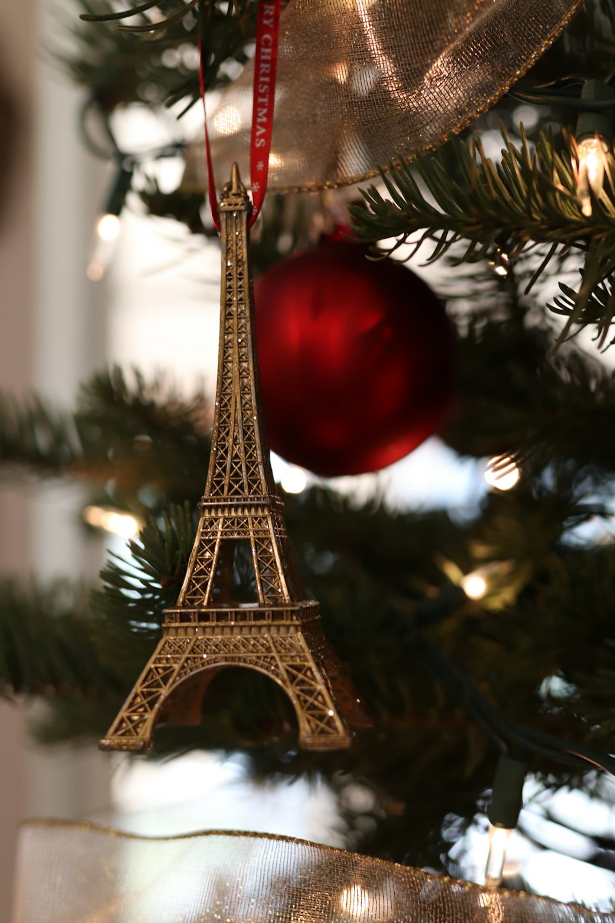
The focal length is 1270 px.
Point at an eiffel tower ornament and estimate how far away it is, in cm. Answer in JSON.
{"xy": [210, 566], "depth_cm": 31.8}
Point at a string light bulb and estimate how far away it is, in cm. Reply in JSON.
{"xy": [503, 813], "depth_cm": 31.1}
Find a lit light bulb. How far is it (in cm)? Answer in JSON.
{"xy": [110, 223], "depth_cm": 43.1}
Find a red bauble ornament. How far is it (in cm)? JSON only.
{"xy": [350, 359], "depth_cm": 34.5}
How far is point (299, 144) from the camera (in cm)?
34.5
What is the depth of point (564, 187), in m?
0.288
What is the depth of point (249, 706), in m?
0.366
